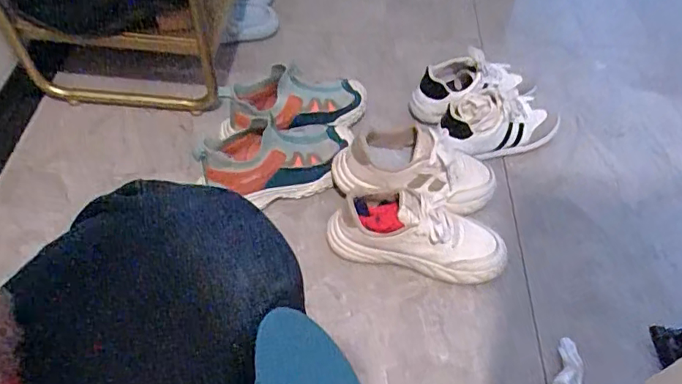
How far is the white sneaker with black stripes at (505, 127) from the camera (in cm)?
86.2
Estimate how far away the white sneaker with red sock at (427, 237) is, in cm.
72.1
